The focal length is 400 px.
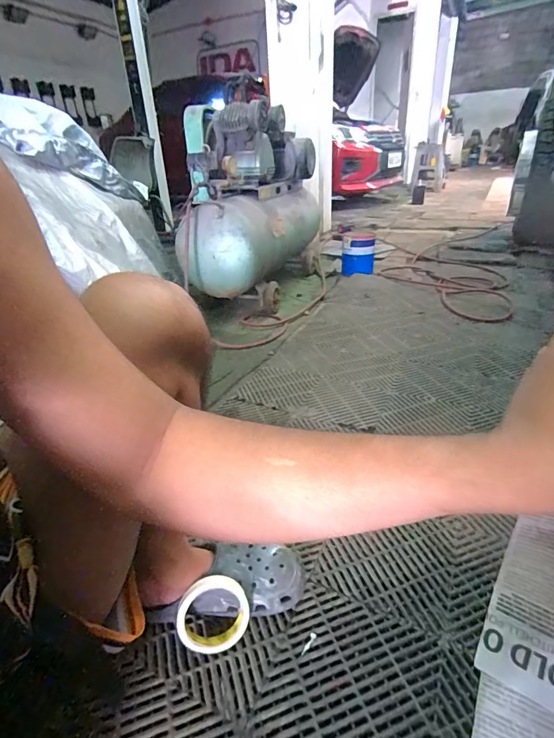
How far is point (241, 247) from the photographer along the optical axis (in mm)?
1336

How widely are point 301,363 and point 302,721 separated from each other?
0.892 metres

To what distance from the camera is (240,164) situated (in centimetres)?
144.5

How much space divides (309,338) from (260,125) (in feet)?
2.439

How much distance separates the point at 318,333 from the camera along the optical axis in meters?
1.436

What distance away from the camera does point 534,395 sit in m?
0.207

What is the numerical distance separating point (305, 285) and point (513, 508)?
5.780 feet

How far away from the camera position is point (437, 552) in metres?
0.650

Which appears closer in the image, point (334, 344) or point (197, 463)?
point (197, 463)

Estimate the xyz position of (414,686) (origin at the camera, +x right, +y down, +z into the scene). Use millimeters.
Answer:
(172, 396, 493)

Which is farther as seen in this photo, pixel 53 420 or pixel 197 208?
pixel 197 208

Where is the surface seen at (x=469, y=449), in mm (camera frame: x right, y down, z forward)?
(104, 43, 214)

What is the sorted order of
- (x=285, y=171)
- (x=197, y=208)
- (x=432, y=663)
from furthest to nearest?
(x=285, y=171) > (x=197, y=208) > (x=432, y=663)

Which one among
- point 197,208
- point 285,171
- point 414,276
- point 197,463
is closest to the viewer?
point 197,463

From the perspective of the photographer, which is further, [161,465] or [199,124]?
[199,124]

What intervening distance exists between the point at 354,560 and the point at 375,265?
1.776 m

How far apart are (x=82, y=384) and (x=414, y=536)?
62.8cm

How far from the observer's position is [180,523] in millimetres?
273

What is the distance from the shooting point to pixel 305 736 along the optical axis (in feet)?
1.501

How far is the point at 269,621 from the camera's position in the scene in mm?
571

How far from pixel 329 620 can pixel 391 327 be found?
1.054 m

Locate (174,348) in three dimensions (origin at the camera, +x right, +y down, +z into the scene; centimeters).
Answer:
(-9.5, -1.9, 36.6)

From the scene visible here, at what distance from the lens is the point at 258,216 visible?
4.713ft
